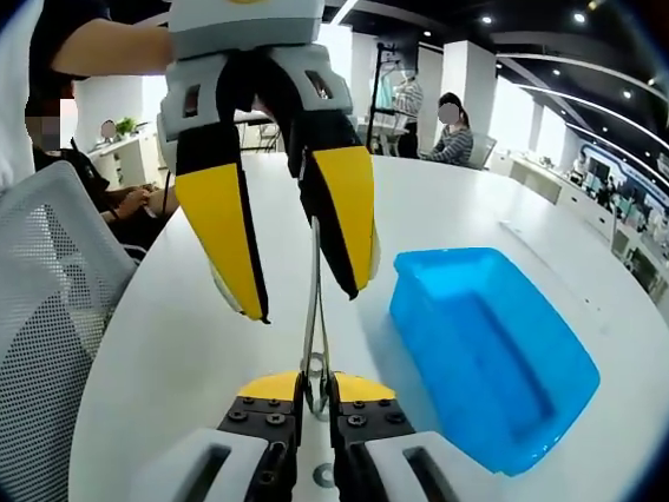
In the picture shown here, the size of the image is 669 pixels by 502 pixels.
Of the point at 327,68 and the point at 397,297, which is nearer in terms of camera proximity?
the point at 327,68

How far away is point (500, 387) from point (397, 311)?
107 mm

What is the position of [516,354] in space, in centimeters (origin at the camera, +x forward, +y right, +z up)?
(15.9, 15.9, -8.6)

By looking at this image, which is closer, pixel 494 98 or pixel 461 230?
pixel 461 230

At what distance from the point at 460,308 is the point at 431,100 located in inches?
185.55

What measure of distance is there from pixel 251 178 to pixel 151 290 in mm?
334

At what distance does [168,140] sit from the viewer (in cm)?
6.8

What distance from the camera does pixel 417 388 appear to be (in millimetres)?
142

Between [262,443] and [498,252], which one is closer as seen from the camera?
[262,443]

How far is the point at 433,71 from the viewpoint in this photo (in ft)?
11.087

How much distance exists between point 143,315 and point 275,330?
0.400 ft

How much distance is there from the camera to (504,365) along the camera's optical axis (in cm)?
15.2

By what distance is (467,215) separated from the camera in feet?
1.350

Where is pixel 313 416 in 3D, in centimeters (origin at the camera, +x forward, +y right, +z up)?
(12.3, -1.1, -9.7)

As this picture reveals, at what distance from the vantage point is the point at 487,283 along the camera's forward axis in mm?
211

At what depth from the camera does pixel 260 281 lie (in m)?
0.072

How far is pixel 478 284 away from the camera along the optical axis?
8.52 inches
